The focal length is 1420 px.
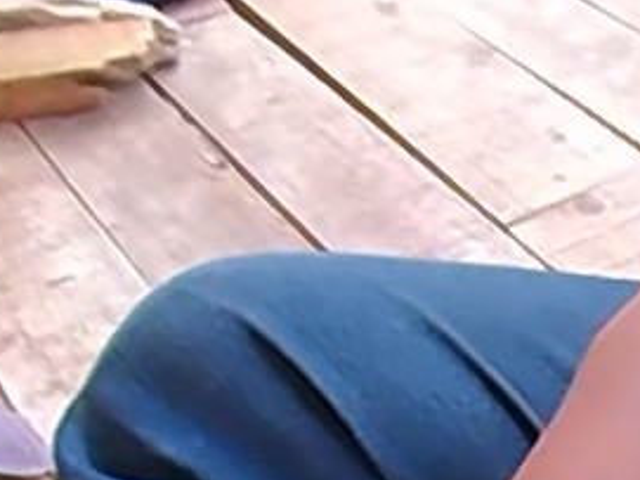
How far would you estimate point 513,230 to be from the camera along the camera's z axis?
77.1 centimetres

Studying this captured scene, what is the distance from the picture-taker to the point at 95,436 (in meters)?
0.379

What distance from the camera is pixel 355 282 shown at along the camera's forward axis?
1.281ft

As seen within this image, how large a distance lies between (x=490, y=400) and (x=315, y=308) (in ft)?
0.182

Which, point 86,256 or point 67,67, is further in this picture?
point 67,67

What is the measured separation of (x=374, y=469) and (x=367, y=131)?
0.524 m

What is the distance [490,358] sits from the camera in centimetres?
36.7

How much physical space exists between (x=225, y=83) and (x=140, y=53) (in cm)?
5.8

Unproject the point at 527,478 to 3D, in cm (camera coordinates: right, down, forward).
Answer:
(3.7, 4.3, 25.3)

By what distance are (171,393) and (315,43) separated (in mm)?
610

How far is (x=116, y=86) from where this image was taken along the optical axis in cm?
92.9

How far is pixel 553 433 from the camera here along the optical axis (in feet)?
0.851

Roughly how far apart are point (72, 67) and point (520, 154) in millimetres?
292

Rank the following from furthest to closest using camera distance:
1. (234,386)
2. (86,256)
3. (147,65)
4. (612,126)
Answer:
(147,65), (612,126), (86,256), (234,386)

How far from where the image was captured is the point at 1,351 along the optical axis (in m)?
0.732

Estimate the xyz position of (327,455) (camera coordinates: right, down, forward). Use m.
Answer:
(0.002, 0.053, 0.347)

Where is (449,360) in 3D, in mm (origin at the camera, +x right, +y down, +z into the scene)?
(33, 31, 363)

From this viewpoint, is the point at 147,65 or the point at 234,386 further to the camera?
the point at 147,65

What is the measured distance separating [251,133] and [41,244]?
0.522ft

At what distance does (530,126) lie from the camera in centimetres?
86.2

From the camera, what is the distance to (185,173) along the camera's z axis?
0.863 metres

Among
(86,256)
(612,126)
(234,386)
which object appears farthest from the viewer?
(612,126)

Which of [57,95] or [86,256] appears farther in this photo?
[57,95]
